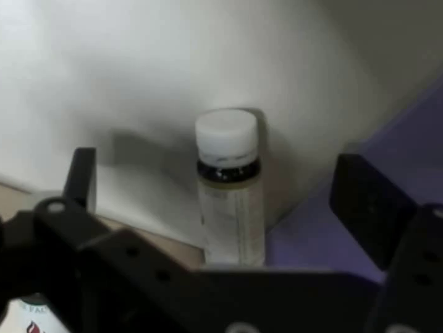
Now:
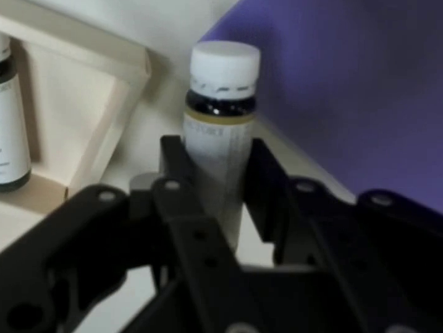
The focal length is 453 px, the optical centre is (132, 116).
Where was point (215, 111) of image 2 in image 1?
moved
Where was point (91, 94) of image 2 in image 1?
hidden
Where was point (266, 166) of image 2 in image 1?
on the gripper
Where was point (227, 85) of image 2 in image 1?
moved
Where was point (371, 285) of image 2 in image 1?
on the gripper
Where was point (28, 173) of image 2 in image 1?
out of view
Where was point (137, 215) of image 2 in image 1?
on the gripper
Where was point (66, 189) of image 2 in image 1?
out of view
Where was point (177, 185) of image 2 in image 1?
on the gripper
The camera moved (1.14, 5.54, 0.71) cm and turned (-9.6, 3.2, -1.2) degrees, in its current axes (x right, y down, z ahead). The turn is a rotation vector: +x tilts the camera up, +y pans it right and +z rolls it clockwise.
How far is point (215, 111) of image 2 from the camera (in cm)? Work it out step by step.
Same point in image 1: it moved, so can't triangulate
Estimated depth ≈ 15.0 cm
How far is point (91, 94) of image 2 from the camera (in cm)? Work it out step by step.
Same point in image 1: hidden, so can't triangulate
Estimated depth ≈ 20.8 cm
